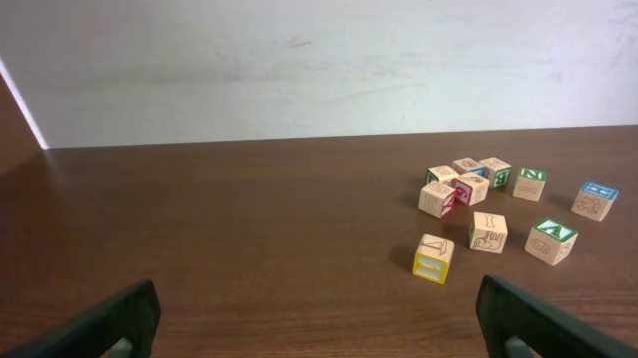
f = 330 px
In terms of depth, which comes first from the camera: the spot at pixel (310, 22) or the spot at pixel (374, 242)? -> the spot at pixel (374, 242)
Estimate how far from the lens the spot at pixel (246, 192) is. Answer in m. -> ~0.473 m
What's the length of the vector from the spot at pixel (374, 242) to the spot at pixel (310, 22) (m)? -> ~0.375 m
